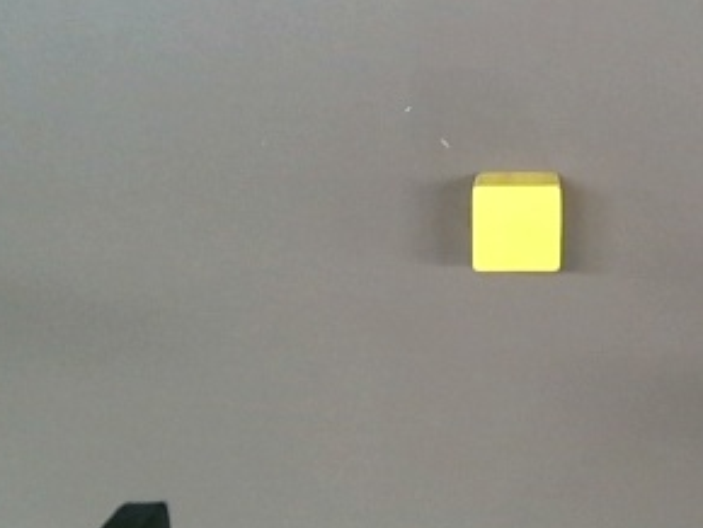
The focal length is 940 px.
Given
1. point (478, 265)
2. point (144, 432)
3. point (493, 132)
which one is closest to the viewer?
point (478, 265)

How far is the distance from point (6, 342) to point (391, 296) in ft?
0.82

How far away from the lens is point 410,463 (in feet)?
2.03

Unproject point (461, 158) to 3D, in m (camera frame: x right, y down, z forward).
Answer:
(0.067, -0.064, 0.564)

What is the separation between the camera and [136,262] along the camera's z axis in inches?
24.34

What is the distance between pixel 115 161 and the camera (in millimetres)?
604

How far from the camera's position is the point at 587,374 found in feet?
1.91

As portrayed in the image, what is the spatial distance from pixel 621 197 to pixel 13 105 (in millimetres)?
375

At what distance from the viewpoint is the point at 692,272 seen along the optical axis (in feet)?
1.82

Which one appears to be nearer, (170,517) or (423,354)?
(423,354)

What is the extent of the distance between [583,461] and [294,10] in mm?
334

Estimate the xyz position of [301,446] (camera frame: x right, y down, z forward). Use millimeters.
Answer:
(-30, 117, 630)

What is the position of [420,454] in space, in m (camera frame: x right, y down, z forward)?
(0.046, 0.122, 0.617)

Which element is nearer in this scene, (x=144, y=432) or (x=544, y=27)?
(x=544, y=27)

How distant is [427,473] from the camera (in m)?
0.62

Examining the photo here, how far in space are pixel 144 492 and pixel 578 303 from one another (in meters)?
0.31

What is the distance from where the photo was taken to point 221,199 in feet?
1.96

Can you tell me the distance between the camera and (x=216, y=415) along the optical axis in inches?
25.00

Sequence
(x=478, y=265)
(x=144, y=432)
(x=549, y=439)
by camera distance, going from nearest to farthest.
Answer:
(x=478, y=265) → (x=549, y=439) → (x=144, y=432)

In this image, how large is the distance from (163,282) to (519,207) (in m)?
0.24

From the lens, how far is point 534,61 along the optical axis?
0.54 m

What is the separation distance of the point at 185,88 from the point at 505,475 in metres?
0.32
